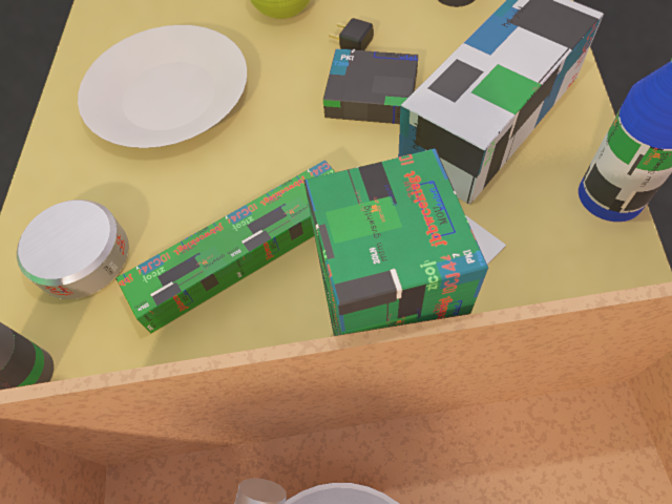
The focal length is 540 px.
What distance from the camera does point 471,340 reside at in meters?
0.269

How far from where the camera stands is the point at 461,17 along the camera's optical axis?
0.614m

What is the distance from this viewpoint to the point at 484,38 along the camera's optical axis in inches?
19.05

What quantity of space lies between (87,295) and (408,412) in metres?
0.285

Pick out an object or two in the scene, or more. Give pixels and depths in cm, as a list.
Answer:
- can (72,249): 45.1 cm
- charger (354,35): 57.8 cm
- box (497,88): 45.3 cm
- plate (162,86): 58.4 cm

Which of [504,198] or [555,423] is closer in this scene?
[555,423]

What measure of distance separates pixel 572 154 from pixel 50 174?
506 mm

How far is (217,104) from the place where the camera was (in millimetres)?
558

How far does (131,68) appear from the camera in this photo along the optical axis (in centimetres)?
59.5

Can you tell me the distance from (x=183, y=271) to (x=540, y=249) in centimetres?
29.8

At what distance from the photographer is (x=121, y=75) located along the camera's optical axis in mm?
589

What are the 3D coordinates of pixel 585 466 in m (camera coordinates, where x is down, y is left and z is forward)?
(0.148, -0.172, 0.374)

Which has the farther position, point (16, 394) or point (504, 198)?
point (504, 198)

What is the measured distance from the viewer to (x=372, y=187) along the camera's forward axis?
256mm

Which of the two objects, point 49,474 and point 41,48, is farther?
point 41,48

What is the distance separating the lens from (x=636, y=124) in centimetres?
38.6

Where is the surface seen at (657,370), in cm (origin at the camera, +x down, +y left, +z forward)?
(7.8, -21.3, 36.0)

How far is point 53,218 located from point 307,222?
220 millimetres
